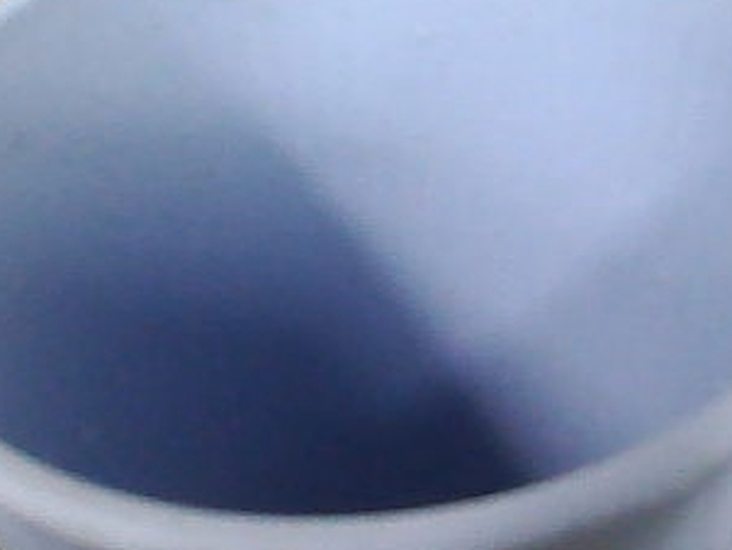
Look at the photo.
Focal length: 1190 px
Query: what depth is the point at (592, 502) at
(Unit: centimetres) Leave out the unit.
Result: 6.2
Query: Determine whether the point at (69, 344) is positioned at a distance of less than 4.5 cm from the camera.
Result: Nope
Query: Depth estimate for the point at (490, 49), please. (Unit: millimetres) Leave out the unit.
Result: 113
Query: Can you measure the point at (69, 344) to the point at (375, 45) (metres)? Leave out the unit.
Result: 0.041
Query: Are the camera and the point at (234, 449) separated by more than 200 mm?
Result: Nope
